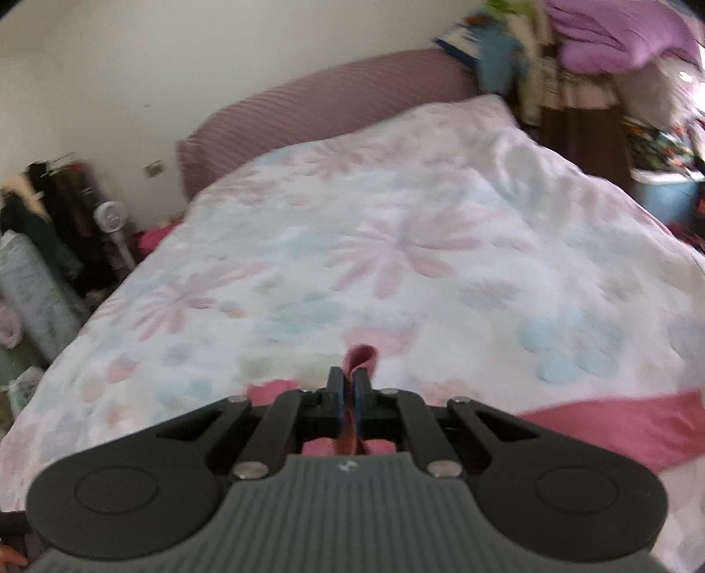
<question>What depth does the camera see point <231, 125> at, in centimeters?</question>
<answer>176.2 centimeters</answer>
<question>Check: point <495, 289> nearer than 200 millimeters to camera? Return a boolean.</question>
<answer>false</answer>
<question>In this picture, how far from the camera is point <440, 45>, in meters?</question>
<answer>1.343 meters</answer>
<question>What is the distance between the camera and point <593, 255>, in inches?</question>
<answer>19.0 inches</answer>
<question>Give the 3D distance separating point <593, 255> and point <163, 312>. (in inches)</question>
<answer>41.3 inches</answer>
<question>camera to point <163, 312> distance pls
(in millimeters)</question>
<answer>844 millimeters</answer>
